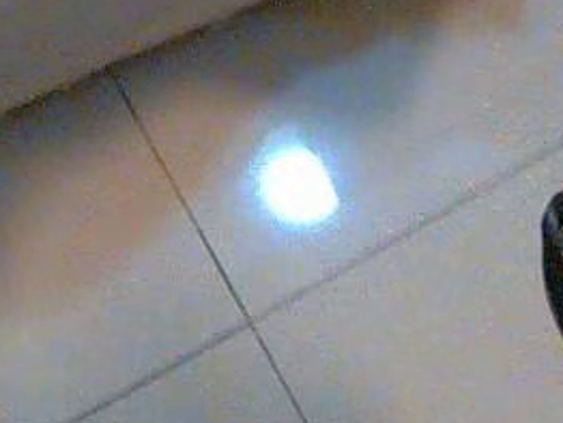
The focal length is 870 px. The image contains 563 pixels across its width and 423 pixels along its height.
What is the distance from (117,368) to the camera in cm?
70.6

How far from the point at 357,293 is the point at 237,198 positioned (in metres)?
0.13

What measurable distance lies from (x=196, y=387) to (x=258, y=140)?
0.22 meters

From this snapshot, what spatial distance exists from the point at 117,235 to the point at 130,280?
0.04 m

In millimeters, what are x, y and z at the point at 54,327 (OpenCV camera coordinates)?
(-183, 93, 698)

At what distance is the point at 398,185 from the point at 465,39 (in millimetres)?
173

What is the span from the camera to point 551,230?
4.09 inches

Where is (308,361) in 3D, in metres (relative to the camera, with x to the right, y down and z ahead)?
(0.020, 0.125, 0.751)

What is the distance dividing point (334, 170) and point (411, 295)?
12.9cm

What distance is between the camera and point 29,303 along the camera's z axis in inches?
27.41

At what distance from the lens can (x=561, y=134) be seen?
87.1cm

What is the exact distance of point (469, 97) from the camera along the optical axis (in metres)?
0.85

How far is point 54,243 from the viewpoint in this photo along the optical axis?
0.71m

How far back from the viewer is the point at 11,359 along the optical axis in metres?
0.68

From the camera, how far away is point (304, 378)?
2.451 ft

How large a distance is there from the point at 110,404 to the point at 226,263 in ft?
0.49

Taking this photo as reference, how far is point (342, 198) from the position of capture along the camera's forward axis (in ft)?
2.60

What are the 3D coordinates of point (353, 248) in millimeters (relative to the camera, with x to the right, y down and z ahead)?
(61, 31, 786)
